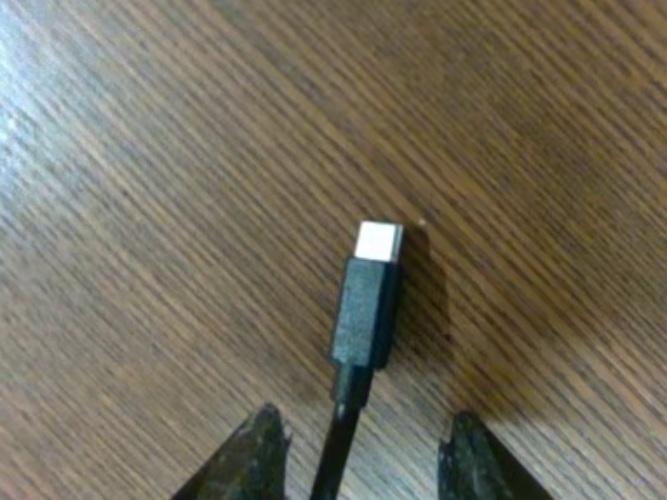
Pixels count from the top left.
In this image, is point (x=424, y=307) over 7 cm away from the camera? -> Yes.
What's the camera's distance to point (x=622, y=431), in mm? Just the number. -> 99
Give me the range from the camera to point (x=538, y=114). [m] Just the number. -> 0.095
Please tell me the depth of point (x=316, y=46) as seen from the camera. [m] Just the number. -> 0.101
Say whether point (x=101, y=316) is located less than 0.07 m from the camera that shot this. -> No.
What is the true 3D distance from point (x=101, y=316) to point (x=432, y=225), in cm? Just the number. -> 6.8
